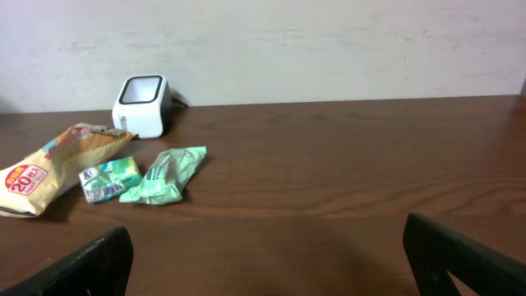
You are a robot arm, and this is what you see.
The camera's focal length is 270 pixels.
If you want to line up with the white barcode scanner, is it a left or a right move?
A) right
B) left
B
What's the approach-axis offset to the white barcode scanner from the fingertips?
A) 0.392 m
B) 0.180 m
A
